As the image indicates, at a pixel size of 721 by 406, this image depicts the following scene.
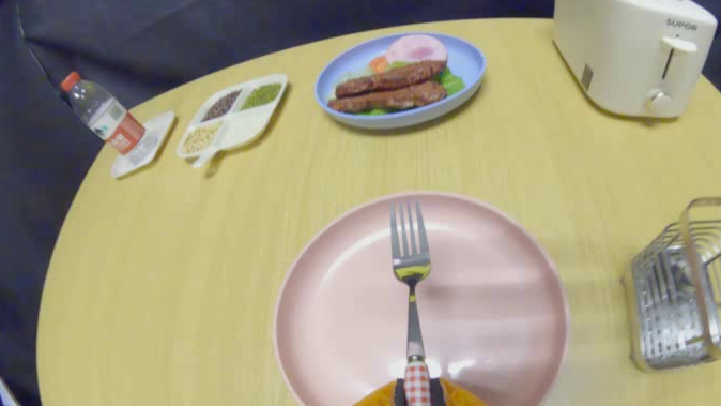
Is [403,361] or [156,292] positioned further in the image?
[156,292]

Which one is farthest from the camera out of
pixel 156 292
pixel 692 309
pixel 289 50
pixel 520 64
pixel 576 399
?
pixel 289 50

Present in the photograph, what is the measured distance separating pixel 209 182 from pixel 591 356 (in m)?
0.436

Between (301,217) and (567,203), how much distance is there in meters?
0.238

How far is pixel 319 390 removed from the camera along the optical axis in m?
0.201

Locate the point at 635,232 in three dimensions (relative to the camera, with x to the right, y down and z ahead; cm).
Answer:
(22.3, 2.3, 21.6)

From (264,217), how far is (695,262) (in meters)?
0.344

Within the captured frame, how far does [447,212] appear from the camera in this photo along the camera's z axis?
0.257 metres

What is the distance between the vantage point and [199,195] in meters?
0.389

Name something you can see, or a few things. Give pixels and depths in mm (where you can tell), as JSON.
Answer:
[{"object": "small water bottle", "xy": [102, 113]}, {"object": "pink plate", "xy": [337, 314], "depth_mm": 242}, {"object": "fork", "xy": [411, 266], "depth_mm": 179}, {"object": "round wooden table", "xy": [166, 292], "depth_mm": 312}, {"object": "wire cutlery holder", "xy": [706, 282]}, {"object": "divided white dish", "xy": [235, 116], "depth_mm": 435}]

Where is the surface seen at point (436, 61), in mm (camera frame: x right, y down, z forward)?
(82, -197, 376)

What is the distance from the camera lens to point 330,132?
39.0 centimetres

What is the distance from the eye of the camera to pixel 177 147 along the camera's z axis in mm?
483

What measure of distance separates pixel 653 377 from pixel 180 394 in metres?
0.393

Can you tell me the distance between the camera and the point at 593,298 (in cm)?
19.7

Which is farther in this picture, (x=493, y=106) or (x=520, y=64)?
(x=520, y=64)

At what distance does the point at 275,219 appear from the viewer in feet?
1.077

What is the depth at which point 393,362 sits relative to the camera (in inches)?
8.22
